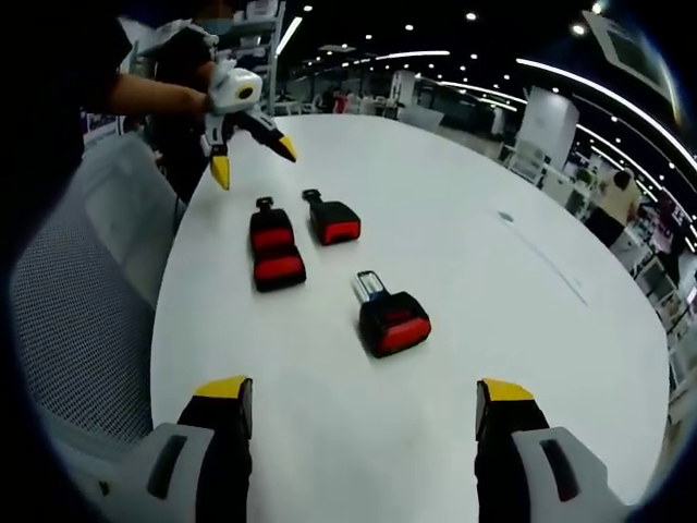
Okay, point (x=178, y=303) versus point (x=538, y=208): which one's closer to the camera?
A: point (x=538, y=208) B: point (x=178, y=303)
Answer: B
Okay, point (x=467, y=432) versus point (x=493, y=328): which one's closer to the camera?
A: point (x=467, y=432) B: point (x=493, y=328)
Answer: A
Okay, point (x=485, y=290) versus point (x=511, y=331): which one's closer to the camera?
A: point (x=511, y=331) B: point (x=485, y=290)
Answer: A
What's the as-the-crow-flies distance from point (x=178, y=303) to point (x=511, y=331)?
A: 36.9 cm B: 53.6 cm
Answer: A
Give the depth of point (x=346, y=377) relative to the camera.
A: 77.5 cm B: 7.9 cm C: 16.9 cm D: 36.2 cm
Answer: C
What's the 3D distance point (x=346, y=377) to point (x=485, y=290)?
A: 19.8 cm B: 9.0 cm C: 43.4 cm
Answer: A
